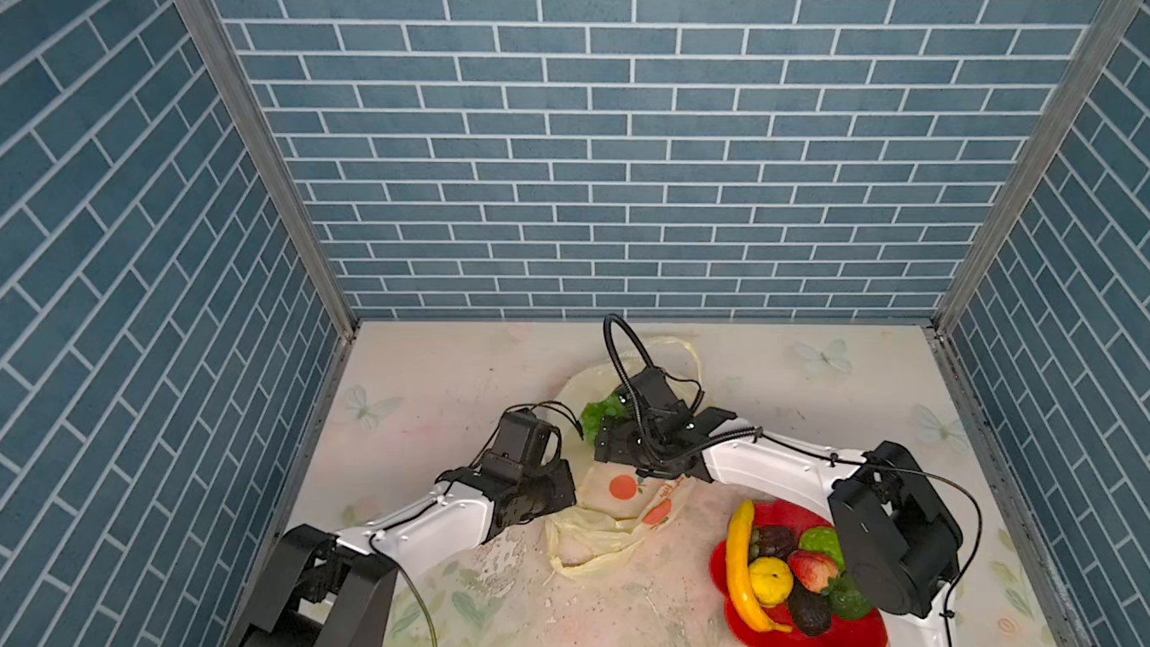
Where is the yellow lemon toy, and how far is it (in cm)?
(771, 580), 84.4 cm
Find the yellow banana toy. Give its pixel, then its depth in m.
(738, 536), 0.872 m
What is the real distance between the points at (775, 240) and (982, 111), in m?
0.360
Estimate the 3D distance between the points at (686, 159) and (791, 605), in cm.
68.7
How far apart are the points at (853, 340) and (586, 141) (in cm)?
63.9
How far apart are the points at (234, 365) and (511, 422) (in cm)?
47.4
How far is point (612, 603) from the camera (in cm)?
88.2
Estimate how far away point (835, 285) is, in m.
1.205
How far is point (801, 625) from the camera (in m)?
0.833
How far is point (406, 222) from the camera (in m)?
1.095
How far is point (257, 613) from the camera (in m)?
0.461
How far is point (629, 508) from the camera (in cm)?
96.9
